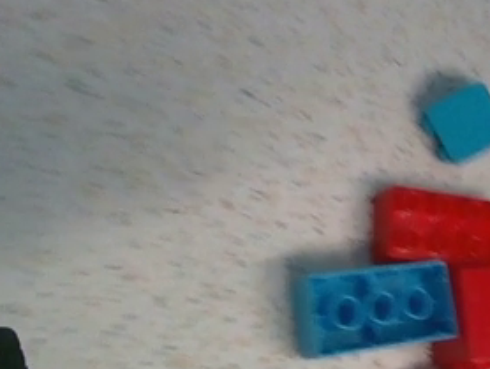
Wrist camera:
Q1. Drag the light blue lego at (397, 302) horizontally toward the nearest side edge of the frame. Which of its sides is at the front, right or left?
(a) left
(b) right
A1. b

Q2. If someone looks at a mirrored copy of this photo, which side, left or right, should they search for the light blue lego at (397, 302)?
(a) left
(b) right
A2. a

